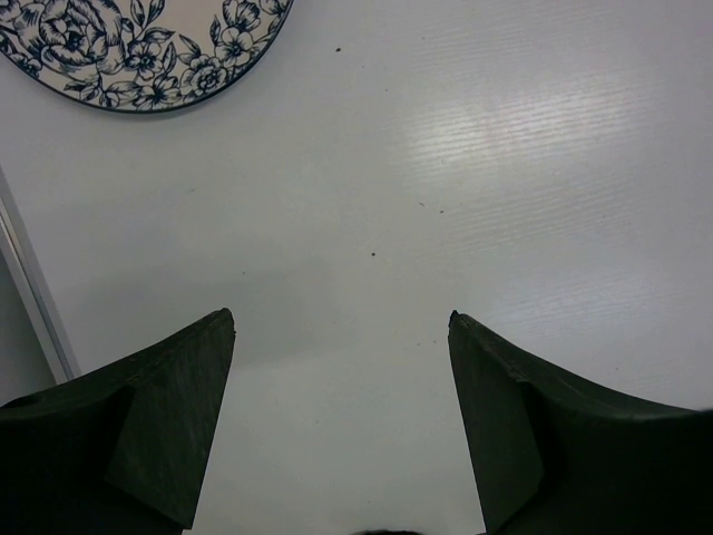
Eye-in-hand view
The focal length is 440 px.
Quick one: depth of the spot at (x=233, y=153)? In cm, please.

Approximately 30.6 centimetres.

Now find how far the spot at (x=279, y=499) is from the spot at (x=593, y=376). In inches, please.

~11.1 inches

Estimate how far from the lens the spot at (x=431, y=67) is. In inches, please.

Somewhere near 11.8 inches.

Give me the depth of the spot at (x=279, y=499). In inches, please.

Looks like 14.6 inches.

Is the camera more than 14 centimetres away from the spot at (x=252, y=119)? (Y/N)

Y

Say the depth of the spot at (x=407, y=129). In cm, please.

30.8 centimetres from the camera.

